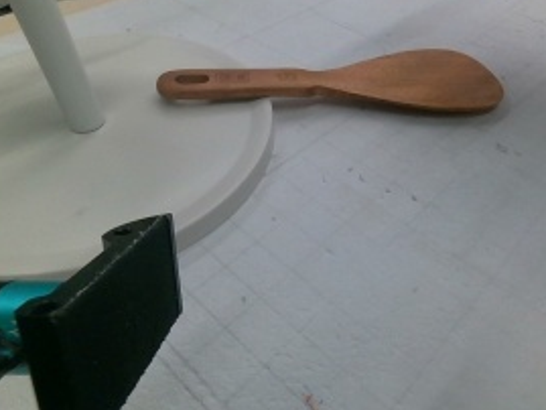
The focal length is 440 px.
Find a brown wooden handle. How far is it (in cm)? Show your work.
Location: (181, 84)
Edges: (157, 84), (315, 84)
Size in pixels = 315 - 157 = 158 px
Real size ~ 9.4 cm
Distance = focal length * real size / size in pixels = 440 * 9.4 / 158 = 26.2 cm
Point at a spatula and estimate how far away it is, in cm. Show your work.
Location: (435, 80)
Edges: (204, 69), (500, 84)
Size in pixels = sqrt((500 - 204)**2 + (84 - 69)**2) = 296 px
Real size ~ 19.6 cm
Distance = focal length * real size / size in pixels = 440 * 19.6 / 296 = 29.1 cm
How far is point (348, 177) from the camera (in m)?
0.243
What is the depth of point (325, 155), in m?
0.255
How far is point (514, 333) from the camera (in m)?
0.184
